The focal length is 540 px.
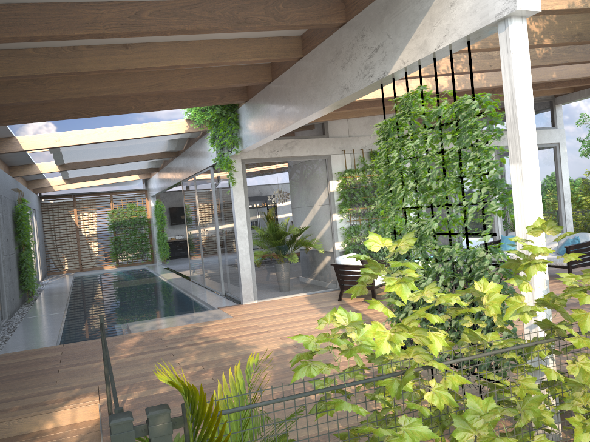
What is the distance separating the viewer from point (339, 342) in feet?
6.60

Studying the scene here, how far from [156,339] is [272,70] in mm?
4049

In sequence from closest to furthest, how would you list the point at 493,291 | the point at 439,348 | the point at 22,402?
the point at 439,348 → the point at 493,291 → the point at 22,402

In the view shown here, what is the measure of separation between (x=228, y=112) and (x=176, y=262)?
1391cm

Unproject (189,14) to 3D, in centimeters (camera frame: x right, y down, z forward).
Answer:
(-94, -183, 474)

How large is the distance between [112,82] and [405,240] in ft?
17.5

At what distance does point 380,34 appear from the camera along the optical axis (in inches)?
185

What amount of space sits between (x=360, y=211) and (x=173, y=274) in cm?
820

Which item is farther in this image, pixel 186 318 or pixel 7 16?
pixel 186 318

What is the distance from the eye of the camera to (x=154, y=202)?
848 inches

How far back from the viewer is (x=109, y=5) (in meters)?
4.49

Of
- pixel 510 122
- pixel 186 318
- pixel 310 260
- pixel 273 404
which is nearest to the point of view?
pixel 273 404

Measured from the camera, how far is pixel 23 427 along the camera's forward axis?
4843 millimetres

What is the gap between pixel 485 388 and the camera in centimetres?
449

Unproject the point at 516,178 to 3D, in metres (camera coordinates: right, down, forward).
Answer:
(1.42, -0.27, 3.47)

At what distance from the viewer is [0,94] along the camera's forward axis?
6179 millimetres

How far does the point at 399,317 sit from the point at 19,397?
384cm

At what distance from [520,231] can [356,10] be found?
2.77 m

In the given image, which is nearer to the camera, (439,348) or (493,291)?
(439,348)

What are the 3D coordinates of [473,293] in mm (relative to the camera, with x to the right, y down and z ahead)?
(935, 381, 2827)

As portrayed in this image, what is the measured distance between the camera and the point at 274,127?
24.4ft

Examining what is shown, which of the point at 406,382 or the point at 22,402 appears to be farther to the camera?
the point at 22,402

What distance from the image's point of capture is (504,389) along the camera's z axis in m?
2.64
